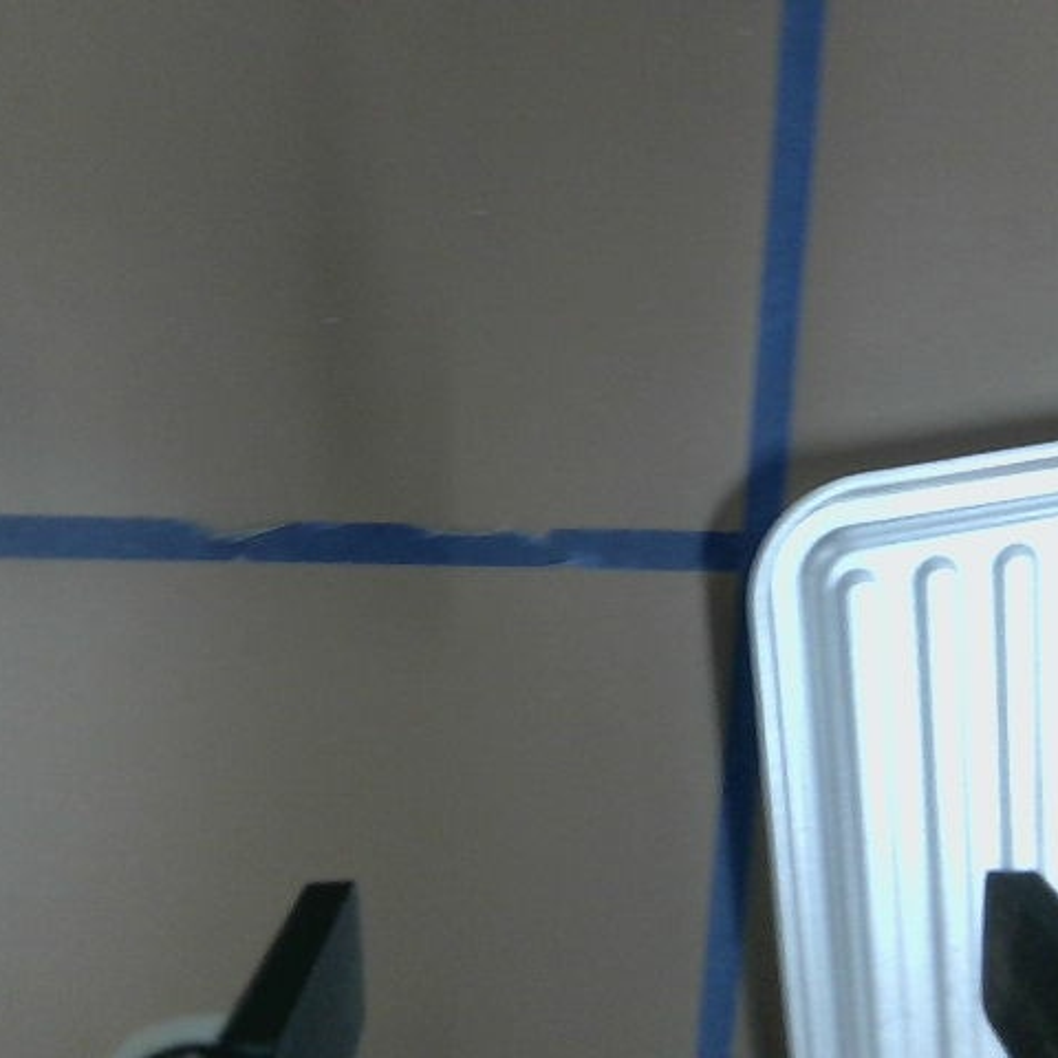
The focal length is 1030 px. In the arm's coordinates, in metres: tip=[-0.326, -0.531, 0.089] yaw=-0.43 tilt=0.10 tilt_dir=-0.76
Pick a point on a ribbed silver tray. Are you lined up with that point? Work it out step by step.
Ribbed silver tray: pixel (992, 633)
Spot straight below the gripper: (599, 704)
Error right in the picture ≈ 0.101 m
Error up in the picture ≈ 0.014 m
Picture right, in the arm's axes = (cos(yaw), sin(yaw)) = (cos(-0.43), sin(-0.43)) = (0.909, -0.417)
Picture up, in the arm's axes = (-sin(yaw), cos(yaw)) = (0.417, 0.909)
Move = error right * picture right + error up * picture up = 0.101 * (0.909, -0.417) + 0.014 * (0.417, 0.909) = (0.098, -0.029) m
New position = tip + move = (-0.326, -0.531) + (0.098, -0.029) = (-0.228, -0.560) m
Length of the move = sqrt(0.098^2 + (-0.029)^2) = 0.102 m
Lined up (within 0.02 m)? 0.102 >= 0.02, so no
